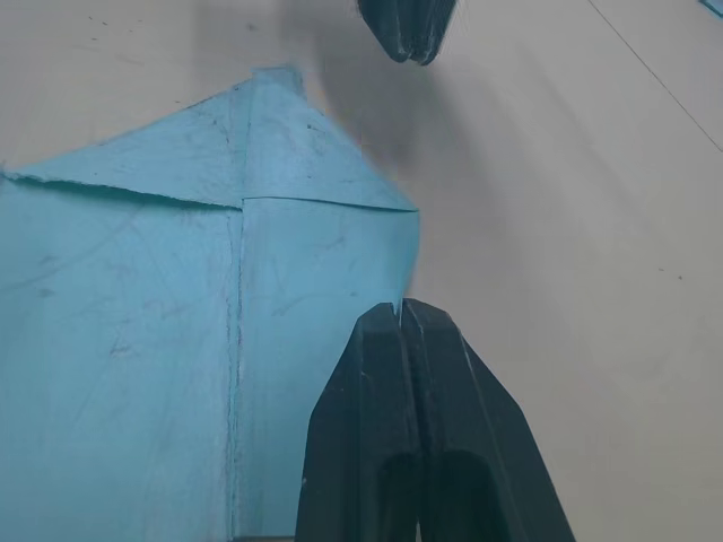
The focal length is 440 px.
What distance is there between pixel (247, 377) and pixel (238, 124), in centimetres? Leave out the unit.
8
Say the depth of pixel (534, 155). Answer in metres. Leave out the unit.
0.17
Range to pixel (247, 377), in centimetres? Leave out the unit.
9
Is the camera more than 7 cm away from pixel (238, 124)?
Yes
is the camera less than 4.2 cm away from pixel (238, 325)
No
